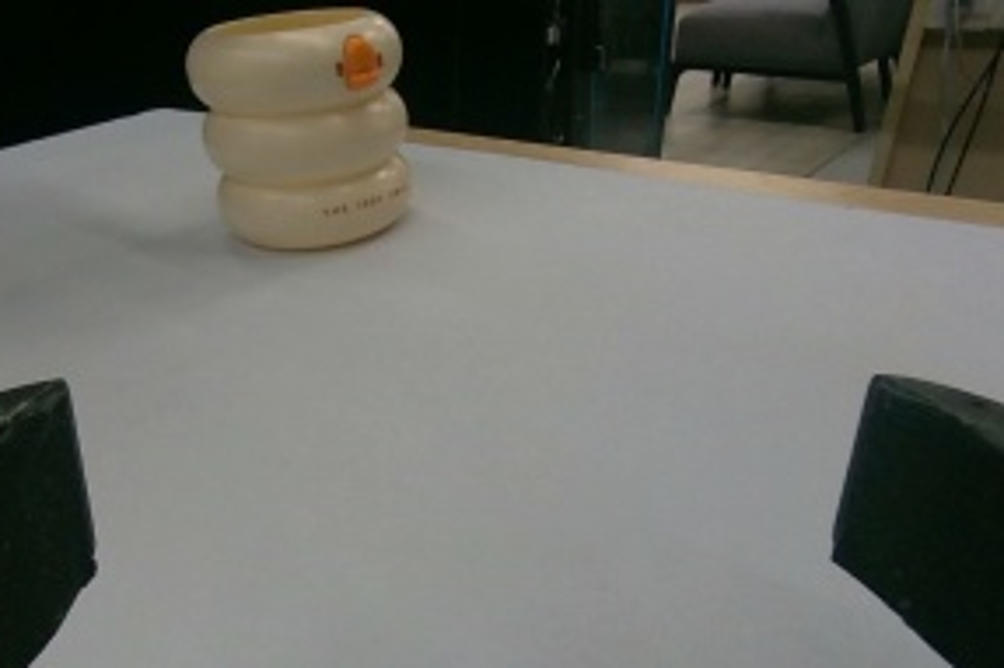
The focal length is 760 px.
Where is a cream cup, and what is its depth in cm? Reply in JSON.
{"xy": [292, 61], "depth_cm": 32.9}
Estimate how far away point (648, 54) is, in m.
1.861
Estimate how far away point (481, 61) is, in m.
1.476
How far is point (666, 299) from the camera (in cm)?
30.8
